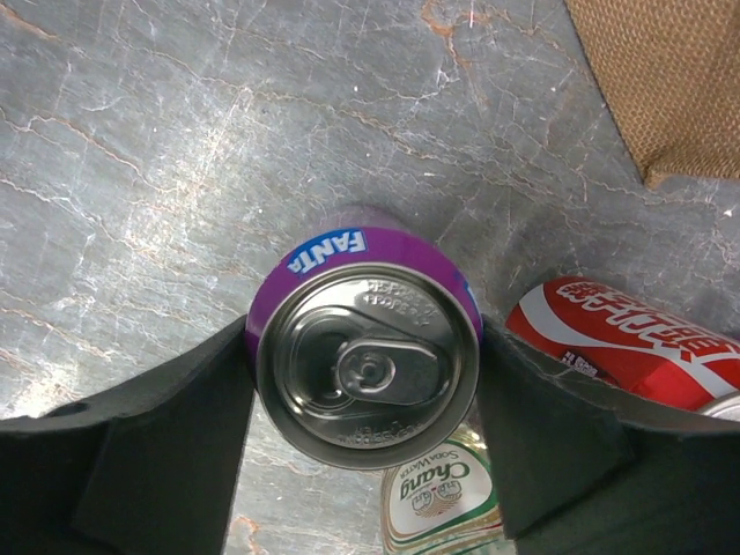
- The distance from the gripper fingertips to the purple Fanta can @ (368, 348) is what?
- 4 centimeters
